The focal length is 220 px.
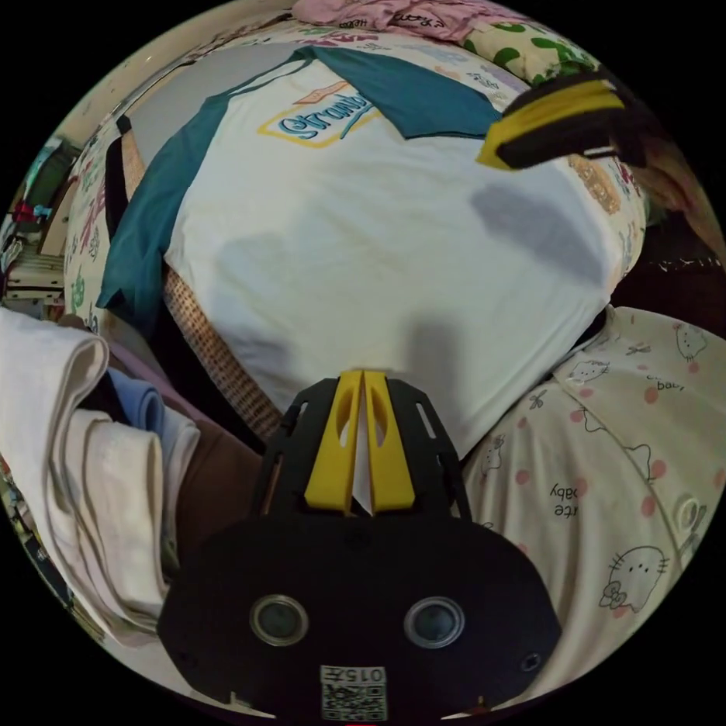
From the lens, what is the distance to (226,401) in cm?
24.7

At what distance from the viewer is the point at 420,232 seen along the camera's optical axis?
0.212 m

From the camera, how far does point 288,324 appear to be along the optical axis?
22.1cm

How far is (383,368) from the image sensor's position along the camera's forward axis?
0.228 m

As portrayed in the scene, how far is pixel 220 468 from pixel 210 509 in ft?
0.120

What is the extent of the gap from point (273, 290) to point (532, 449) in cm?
31.7

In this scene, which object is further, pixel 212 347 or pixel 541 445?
pixel 212 347

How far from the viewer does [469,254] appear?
215 millimetres

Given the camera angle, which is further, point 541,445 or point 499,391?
point 499,391

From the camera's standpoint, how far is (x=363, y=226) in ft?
0.692

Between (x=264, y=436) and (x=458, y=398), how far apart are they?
0.777 feet

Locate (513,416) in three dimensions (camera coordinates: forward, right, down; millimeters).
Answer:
(224, 184, 63)

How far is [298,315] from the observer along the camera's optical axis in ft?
0.723

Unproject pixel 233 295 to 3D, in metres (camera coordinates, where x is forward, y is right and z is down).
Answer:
(0.215, -0.145, -0.076)

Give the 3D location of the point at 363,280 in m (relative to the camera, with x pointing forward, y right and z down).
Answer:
(0.218, 0.000, -0.086)

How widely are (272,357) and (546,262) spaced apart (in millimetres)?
371

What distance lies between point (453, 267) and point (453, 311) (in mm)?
50

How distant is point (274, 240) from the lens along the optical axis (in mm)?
211

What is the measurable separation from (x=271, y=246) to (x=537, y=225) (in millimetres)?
349

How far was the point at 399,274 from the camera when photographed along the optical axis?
218mm
